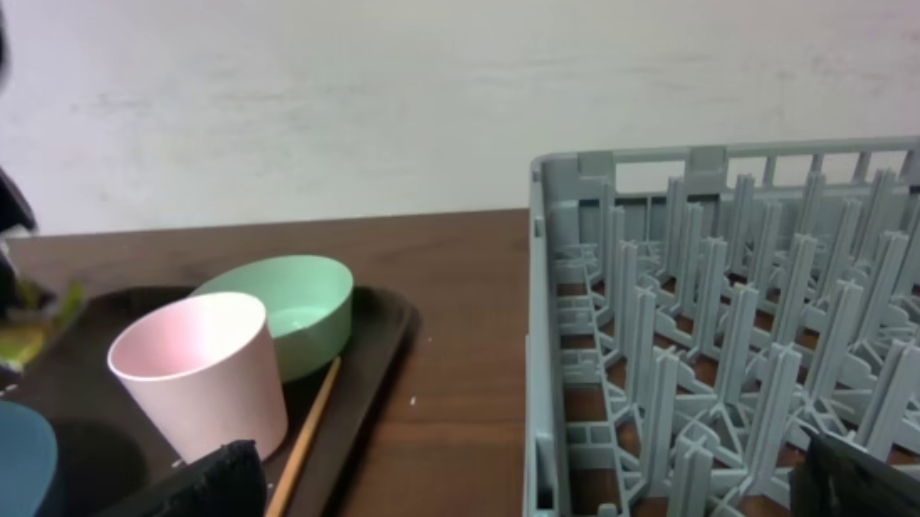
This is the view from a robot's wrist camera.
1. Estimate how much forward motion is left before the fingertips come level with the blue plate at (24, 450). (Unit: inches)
6.1 inches.
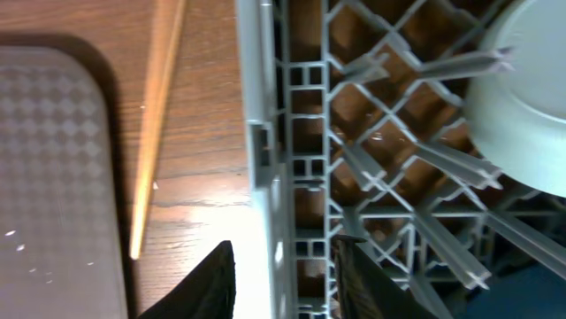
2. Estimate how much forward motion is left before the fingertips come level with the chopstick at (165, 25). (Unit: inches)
6.7 inches.
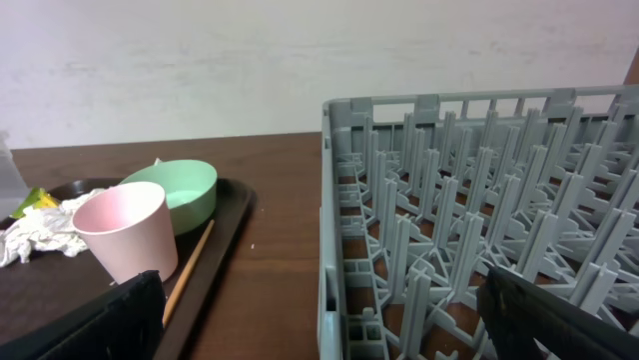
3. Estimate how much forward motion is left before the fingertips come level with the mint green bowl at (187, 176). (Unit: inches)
12.7 inches.
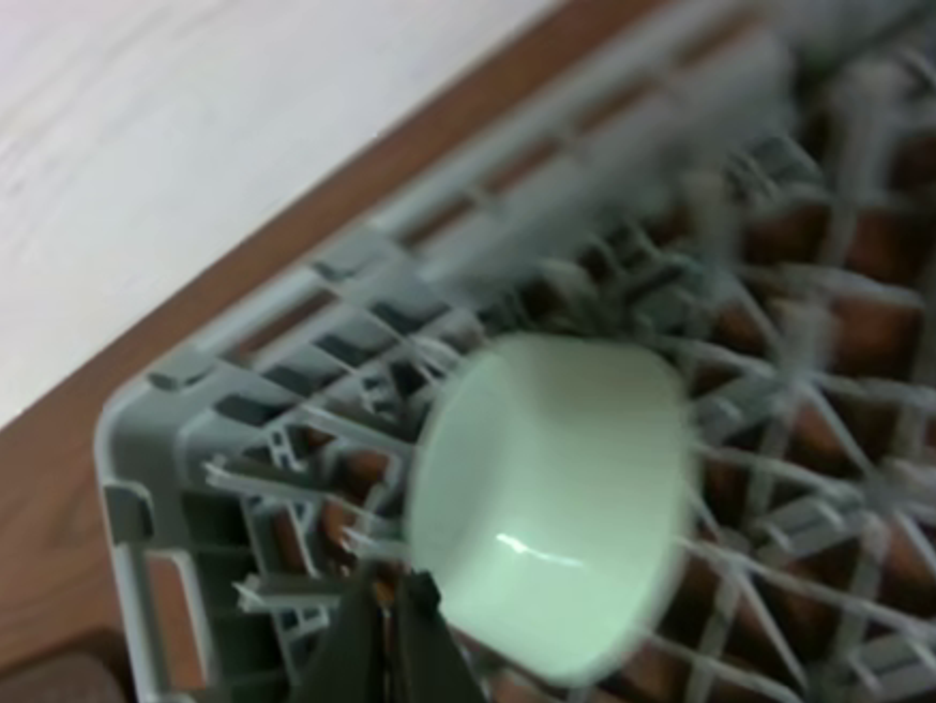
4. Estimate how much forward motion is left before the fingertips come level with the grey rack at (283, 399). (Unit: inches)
10.3 inches.
